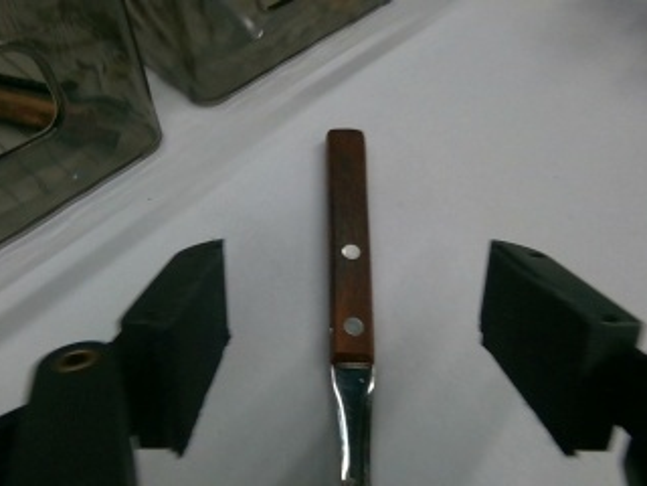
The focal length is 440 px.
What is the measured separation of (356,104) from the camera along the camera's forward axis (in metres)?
0.206

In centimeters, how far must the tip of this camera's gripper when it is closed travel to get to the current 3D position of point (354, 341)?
3.0

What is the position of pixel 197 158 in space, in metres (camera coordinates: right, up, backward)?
(-0.052, 0.035, -0.180)

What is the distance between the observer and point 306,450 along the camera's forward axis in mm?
121

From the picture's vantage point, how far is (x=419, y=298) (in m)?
0.151

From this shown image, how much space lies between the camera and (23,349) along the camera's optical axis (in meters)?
0.132

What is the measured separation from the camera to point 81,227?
15.8 cm

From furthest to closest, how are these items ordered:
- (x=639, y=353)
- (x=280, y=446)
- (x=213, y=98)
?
(x=213, y=98) → (x=280, y=446) → (x=639, y=353)

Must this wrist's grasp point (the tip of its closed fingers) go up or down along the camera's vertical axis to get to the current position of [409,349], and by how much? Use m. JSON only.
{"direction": "down", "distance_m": 0.027}

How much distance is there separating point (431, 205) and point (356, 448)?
9.5 cm

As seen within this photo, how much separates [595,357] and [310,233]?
0.109 m

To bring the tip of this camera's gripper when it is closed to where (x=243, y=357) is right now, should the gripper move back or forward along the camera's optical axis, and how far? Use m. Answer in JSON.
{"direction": "forward", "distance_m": 0.023}

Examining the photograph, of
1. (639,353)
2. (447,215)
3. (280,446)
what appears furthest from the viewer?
(447,215)

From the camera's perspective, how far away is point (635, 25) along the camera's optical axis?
0.863 ft

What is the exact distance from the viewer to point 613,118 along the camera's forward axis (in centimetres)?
21.2

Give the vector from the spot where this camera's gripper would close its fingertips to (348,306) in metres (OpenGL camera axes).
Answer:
(-0.001, -0.013, -0.024)

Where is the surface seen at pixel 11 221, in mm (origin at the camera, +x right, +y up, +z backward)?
(-107, 7, -146)

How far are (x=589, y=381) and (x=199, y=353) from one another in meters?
0.064

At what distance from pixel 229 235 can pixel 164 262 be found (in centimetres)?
2.4

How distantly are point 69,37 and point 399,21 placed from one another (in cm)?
18.1

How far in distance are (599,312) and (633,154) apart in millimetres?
170

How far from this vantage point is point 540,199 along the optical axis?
0.590 feet

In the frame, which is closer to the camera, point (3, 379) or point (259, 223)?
point (3, 379)

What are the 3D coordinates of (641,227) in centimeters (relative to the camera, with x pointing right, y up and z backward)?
(12.6, 0.6, -17.5)

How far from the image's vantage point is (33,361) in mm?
130

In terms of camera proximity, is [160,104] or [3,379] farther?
[160,104]

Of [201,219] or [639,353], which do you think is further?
[201,219]
